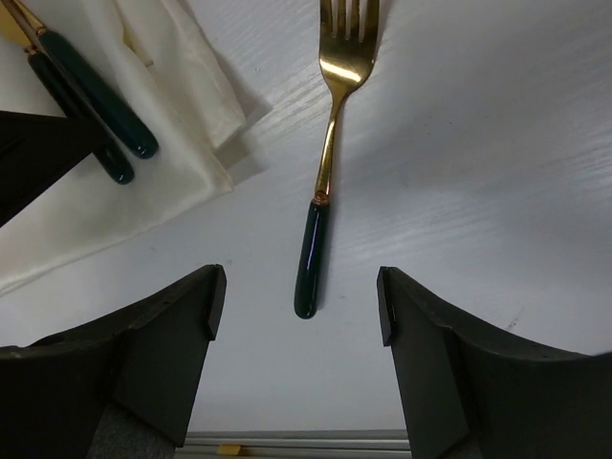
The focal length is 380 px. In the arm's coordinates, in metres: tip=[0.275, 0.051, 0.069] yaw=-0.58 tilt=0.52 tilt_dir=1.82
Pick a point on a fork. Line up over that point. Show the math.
Fork: at (347, 53)
Going straight down, the gripper lands at: (345, 213)
Error right in the image ≈ -0.001 m
Error up in the image ≈ 0.076 m
Image right, in the arm's axes = (cos(yaw), sin(yaw)) = (cos(-0.58), sin(-0.58)) = (0.836, -0.548)
Image up, in the arm's axes = (-sin(yaw), cos(yaw)) = (0.548, 0.836)
Move = error right × image right + error up × image up = -0.001 × (0.836, -0.548) + 0.076 × (0.548, 0.836) = (0.041, 0.064) m
Target = tip + move = (0.275, 0.051) + (0.041, 0.064) = (0.316, 0.115) m
Distance to move = √(0.041² + 0.064²) = 0.076 m
Already lined up (within 0.02 m)? 0.076 ≥ 0.02, so no
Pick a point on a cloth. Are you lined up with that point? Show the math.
Cloth: at (147, 47)
Going straight down, the gripper lands at: (345, 213)
Error right in the image ≈ -0.103 m
Error up in the image ≈ 0.076 m
Image right, in the arm's axes = (cos(yaw), sin(yaw)) = (cos(-0.58), sin(-0.58)) = (0.836, -0.548)
Image up, in the arm's axes = (-sin(yaw), cos(yaw)) = (0.548, 0.836)
Move = error right × image right + error up × image up = -0.103 × (0.836, -0.548) + 0.076 × (0.548, 0.836) = (-0.044, 0.120) m
Target = tip + move = (0.275, 0.051) + (-0.044, 0.120) = (0.231, 0.171) m
Distance to move = √((-0.044)² + 0.120²) = 0.128 m
Lined up (within 0.02 m)? 0.128 ≥ 0.02, so no
